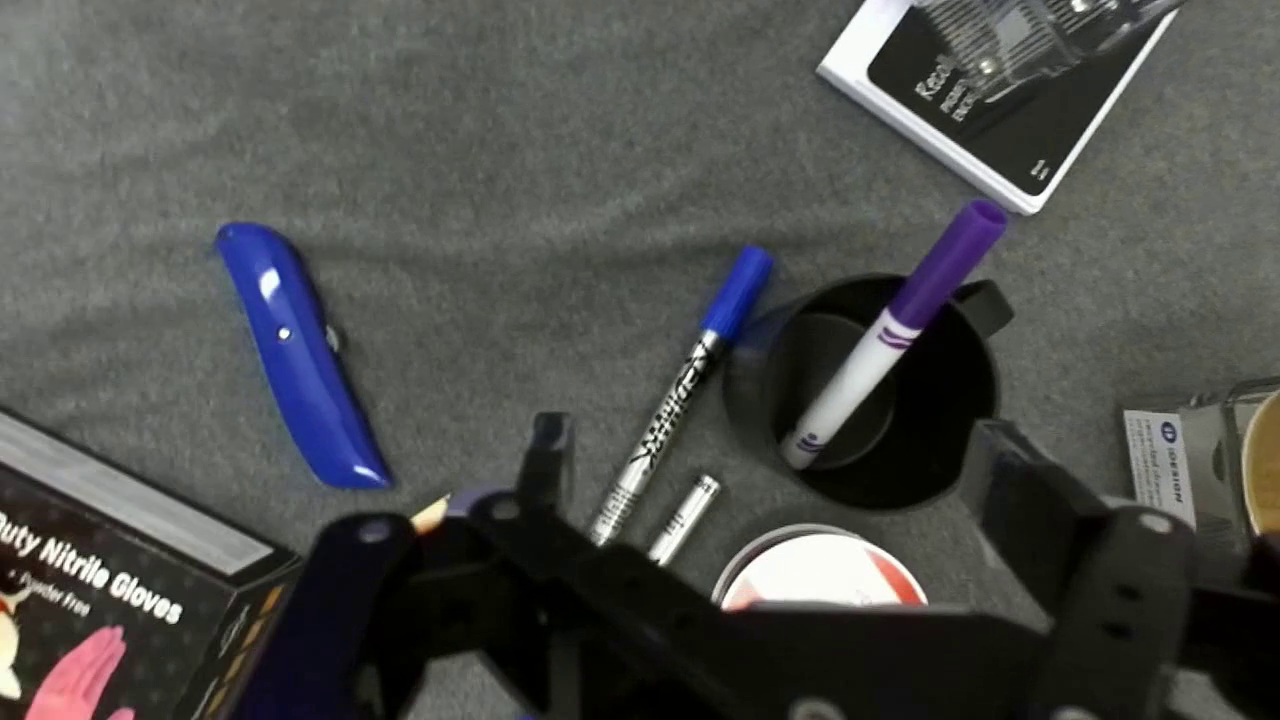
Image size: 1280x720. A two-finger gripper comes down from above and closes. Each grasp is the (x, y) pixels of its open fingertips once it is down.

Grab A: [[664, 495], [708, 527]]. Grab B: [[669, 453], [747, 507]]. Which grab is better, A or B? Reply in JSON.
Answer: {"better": "A", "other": "blocked"}

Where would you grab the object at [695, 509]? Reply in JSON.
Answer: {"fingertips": [[660, 489], [715, 530]]}

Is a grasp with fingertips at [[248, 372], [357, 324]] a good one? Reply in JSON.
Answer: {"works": true}

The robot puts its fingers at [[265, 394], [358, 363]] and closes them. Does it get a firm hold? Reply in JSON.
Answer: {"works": true}

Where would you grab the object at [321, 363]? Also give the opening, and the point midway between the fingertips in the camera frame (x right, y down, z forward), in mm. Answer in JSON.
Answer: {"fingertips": [[250, 380], [365, 337]], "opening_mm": 57, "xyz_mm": [-155, -2, 343]}

